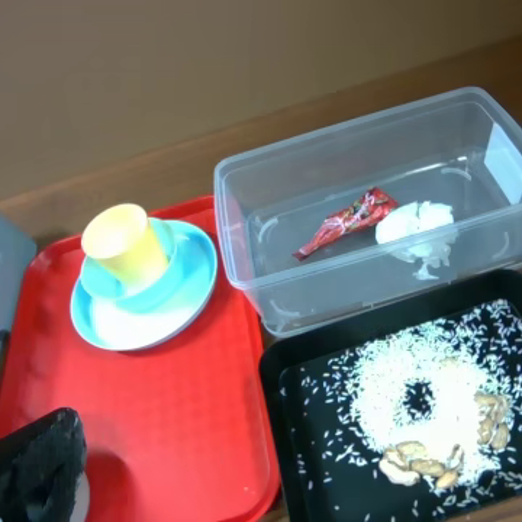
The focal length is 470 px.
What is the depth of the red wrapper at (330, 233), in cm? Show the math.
True span ≈ 13.0 cm
Endpoints: (296, 256), (389, 196)
Span in the image = √((389 − 296)² + (256 − 196)²) = 111 px
Distance = focal length × true span ÷ span in the image = 470 × 13.0 ÷ 111 = 55.0 cm
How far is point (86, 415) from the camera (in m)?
0.489
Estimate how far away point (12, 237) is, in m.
0.615
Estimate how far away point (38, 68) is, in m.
0.613
